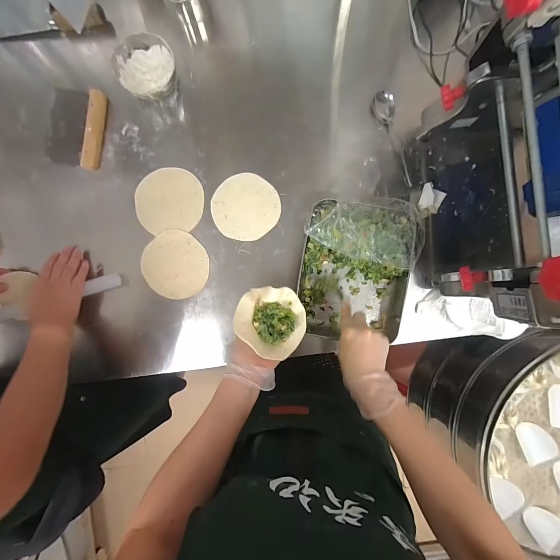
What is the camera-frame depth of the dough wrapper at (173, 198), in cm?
55.3
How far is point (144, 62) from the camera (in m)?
0.508
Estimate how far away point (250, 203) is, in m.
0.556
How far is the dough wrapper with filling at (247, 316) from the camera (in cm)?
46.3
